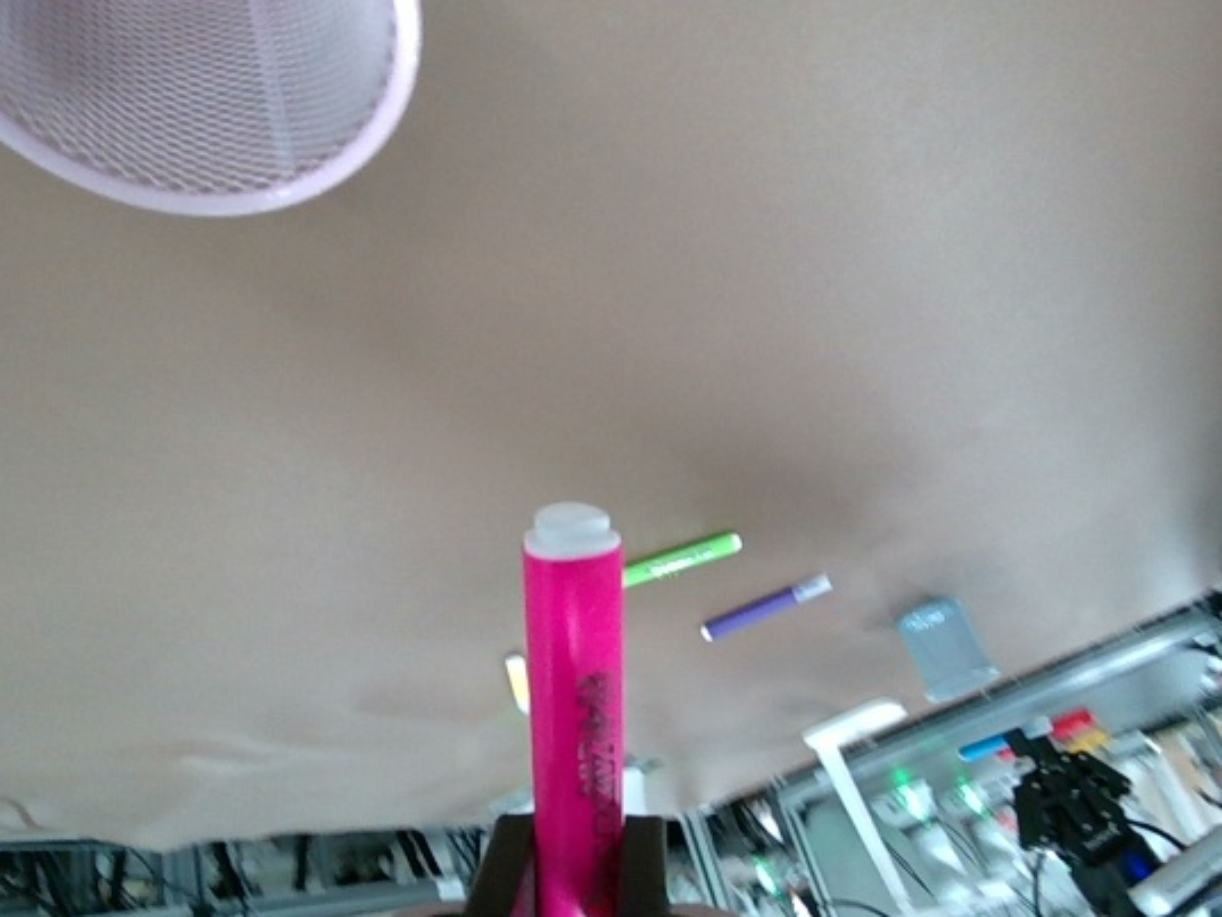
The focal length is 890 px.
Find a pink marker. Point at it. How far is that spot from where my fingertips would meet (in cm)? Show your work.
Where the fingertips would meet: pixel (577, 866), depth ≈ 16.4 cm
Pink marker: pixel (572, 547), depth ≈ 12.4 cm
Forward = object depth - fingertip depth = 12.4 - 16.4 = -4.0 cm
Right of the fingertips ≈ 0.2 cm
Down from the fingertips ≈ -6.0 cm
Distance = √(forward² + right² + down²) = √((-4.0)² + 0.2² + (-6.0)²) = 7.2 cm
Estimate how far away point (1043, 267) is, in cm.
50.4
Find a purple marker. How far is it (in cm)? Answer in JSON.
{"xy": [815, 585], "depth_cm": 85.9}
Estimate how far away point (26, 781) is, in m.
0.697
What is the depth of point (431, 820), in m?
1.265
